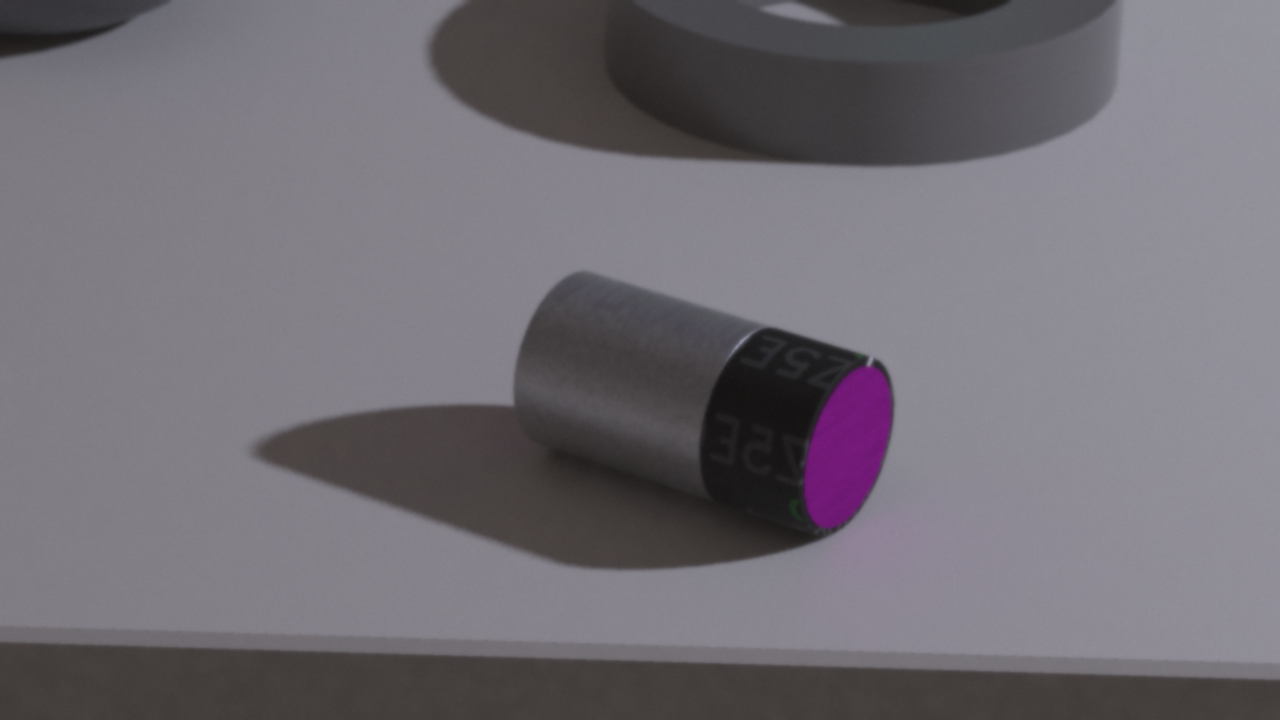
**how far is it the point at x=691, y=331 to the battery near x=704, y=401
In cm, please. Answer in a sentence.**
The point at x=691, y=331 and the battery near x=704, y=401 are 1.5 centimeters apart.

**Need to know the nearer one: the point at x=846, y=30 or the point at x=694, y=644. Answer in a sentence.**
The point at x=846, y=30 and the point at x=694, y=644 differ in depth, and the closer of them is the point at x=694, y=644.

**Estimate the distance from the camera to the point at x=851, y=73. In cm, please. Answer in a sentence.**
In camera coordinates, the point at x=851, y=73 has a depth of 87.6 centimeters.

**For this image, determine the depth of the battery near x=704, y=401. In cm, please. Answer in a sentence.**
Relative to the camera, the battery near x=704, y=401 sits at a depth of 73.3 centimeters.

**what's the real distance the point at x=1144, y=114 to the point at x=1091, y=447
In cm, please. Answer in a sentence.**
The Euclidean distance from the point at x=1144, y=114 to the point at x=1091, y=447 measures 15.8 centimeters.

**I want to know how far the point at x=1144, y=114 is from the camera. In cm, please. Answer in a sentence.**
As far as I can tell, the point at x=1144, y=114 is 91.3 centimeters from the camera.

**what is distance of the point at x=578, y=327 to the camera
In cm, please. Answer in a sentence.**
The distance from the camera to the point at x=578, y=327 is 74.8 centimeters.

